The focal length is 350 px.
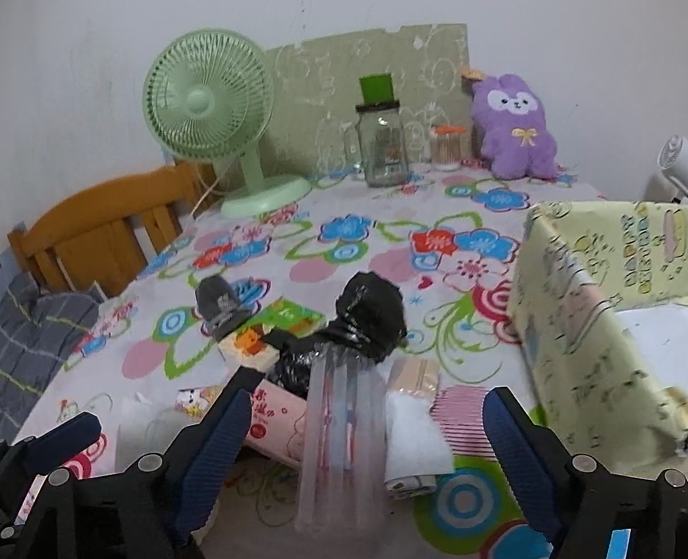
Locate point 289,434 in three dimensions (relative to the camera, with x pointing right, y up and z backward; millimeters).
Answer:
(-30, -83, -175)

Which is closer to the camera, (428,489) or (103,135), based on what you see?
(428,489)

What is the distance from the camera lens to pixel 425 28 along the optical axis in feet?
1.709

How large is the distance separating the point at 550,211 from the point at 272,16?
0.650m

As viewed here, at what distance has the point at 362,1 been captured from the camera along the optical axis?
0.505 m

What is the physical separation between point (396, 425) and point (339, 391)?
36 mm

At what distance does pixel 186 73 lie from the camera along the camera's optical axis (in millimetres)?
405

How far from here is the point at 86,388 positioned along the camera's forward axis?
0.897 ft

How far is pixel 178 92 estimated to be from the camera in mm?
418

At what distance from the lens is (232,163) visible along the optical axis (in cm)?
71.3

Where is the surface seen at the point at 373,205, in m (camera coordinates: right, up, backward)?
(0.043, 0.108, -0.501)

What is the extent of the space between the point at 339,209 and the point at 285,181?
17.9 centimetres

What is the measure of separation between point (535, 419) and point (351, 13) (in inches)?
27.12

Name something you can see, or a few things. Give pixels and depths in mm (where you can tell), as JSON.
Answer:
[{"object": "yellow patterned box", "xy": [654, 330], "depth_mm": 184}, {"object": "clear plastic sleeve", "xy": [344, 432]}]

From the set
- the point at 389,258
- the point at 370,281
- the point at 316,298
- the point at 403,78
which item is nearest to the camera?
the point at 370,281

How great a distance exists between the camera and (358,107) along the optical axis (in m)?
0.506

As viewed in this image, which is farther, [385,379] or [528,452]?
[385,379]

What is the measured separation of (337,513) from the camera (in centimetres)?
13.4
